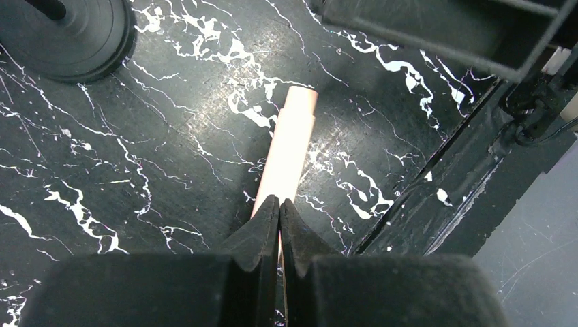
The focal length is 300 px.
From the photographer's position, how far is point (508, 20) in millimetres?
111

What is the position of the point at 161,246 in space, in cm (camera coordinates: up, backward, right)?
(-8.2, -30.0, -12.4)

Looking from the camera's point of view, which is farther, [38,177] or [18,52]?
[38,177]

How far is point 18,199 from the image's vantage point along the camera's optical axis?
274 millimetres

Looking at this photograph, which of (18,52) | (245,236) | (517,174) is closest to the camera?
(245,236)

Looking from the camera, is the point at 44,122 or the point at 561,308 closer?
the point at 44,122

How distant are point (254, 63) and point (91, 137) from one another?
175 millimetres

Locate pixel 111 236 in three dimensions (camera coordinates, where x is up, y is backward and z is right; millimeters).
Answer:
(-70, -290, -171)

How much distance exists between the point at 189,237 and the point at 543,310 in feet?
1.529

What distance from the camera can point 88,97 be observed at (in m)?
0.279

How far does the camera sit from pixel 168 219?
299 millimetres

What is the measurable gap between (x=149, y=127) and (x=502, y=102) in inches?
15.87

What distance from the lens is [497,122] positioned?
35.5 centimetres

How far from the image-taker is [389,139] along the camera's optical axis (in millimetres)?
334

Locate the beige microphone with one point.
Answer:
(292,139)

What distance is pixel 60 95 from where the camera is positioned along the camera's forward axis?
27.4cm

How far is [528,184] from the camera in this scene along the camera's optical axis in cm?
36.8

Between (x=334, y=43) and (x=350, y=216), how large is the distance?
190 mm
